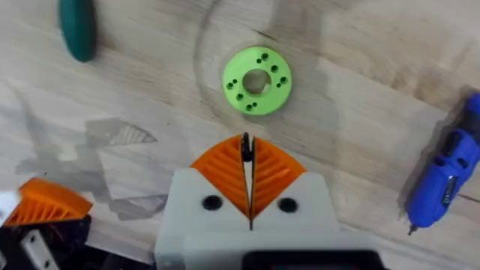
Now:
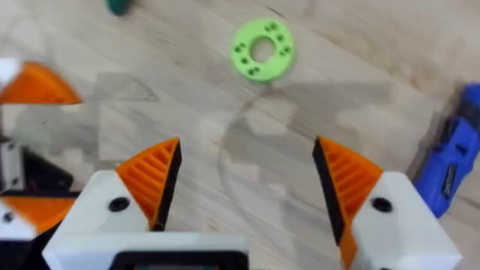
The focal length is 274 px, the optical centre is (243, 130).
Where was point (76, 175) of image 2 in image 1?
[93, 214]
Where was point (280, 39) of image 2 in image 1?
[275, 69]
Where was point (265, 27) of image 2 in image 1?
[257, 59]
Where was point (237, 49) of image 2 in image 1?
[229, 85]
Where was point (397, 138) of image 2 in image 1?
[399, 148]
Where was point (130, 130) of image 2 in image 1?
[134, 170]
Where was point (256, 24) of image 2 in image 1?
[246, 57]
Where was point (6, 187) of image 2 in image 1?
out of view
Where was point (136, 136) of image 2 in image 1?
[142, 175]
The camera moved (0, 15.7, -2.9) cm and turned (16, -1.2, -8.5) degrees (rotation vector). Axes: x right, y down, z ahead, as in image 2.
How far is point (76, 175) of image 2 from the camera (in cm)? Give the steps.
Match in image 1: (93, 214)
Lens distortion: small
Corrected for the turn = (93, 214) rotated by (-16, 1.2, 8.5) degrees = (64, 279)
Shift in y = 279 - 175 = 104 px
Pixels from centre = 279 - 130 = 149 px
Depth = (focal length × move down - pixels from centre × move ahead) / shift = (274 × 15.7 - 149 × (-2.9)) / 104 = (4301.8 - (-432.1)) / 104 = 4733.9 / 104 = 45.5 cm
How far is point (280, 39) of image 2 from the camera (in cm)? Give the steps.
Match in image 1: (275, 69)
Lens distortion: small
Corrected for the turn = (275, 69) rotated by (-16, 1.2, 8.5) degrees = (283, 152)
Shift in y = 152 - 39 = 113 px
Pixels from centre = 152 - 130 = 22 px
Depth = (focal length × move down - pixels from centre × move ahead) / shift = (274 × 15.7 - 22 × (-2.9)) / 113 = (4301.8 - (-63.8)) / 113 = 4365.6 / 113 = 38.6 cm
